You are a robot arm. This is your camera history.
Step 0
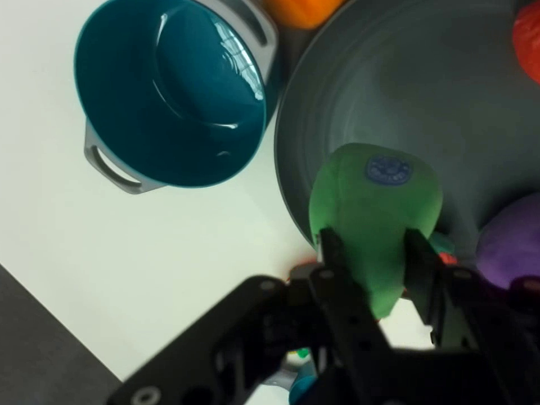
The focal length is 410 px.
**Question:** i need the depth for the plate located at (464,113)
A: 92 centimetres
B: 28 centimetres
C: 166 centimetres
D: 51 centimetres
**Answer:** B

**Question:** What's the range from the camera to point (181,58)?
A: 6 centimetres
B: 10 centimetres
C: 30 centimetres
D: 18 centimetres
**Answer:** C

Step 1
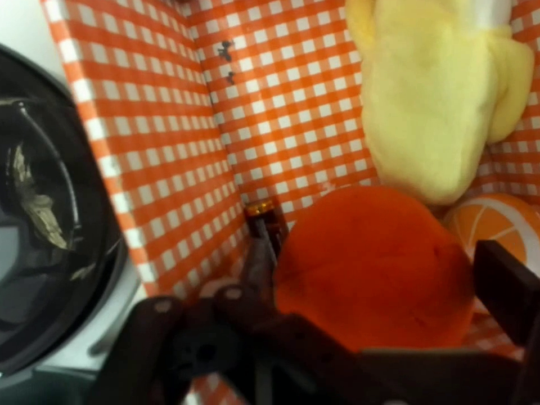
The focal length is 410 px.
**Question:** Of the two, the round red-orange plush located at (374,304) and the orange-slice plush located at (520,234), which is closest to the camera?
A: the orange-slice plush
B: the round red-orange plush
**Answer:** B

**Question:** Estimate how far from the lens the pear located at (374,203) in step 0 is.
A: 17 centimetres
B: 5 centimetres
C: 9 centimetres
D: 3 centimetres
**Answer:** A

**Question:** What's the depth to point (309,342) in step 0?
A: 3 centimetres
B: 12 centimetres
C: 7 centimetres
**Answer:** B

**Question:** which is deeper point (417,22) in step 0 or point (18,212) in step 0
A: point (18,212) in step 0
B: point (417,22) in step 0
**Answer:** A

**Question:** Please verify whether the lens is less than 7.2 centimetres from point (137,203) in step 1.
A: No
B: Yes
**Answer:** A

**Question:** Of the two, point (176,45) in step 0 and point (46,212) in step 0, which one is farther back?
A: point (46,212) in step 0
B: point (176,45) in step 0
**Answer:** A

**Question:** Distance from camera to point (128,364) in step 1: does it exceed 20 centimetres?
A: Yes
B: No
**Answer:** B

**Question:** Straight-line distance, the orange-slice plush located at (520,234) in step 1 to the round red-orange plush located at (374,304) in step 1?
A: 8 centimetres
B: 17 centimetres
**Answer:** A

